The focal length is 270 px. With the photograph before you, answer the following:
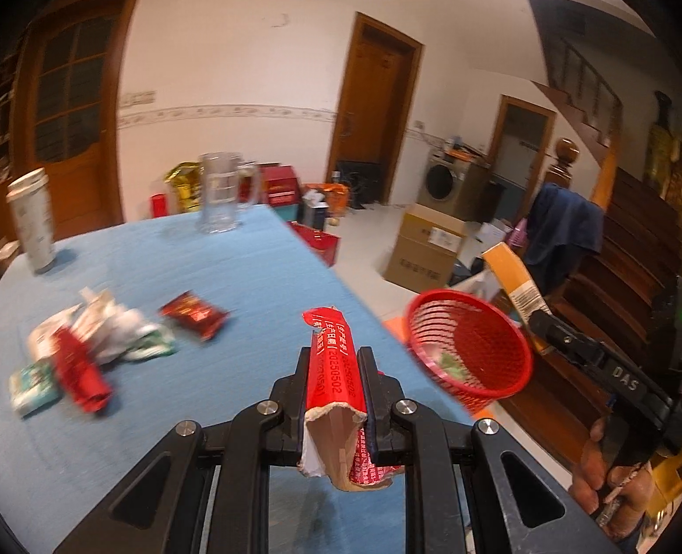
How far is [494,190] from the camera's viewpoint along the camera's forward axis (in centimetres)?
351.4

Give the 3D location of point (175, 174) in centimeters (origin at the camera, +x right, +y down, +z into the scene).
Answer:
(-112.8, -71.7, 150.0)

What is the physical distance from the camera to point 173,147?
154.0cm

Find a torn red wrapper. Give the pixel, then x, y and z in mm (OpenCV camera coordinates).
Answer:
(334,367), at (-2, 32, 92)

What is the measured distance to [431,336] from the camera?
44.2 centimetres

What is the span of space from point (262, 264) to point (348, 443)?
379 millimetres

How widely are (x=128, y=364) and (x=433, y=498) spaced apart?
306mm

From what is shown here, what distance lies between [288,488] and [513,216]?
4559 mm

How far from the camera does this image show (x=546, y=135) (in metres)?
2.298

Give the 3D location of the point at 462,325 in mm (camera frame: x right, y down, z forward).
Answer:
(212, 83, 433)

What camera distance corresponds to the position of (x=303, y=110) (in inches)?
78.39

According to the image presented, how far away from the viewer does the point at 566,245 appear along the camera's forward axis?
749 millimetres

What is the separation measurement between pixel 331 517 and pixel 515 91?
4261 mm

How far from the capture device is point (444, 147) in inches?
126.15

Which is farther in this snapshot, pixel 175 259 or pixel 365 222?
pixel 365 222

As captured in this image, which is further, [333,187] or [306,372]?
[333,187]

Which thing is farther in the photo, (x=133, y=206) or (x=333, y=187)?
(x=333, y=187)

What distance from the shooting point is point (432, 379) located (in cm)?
28.3
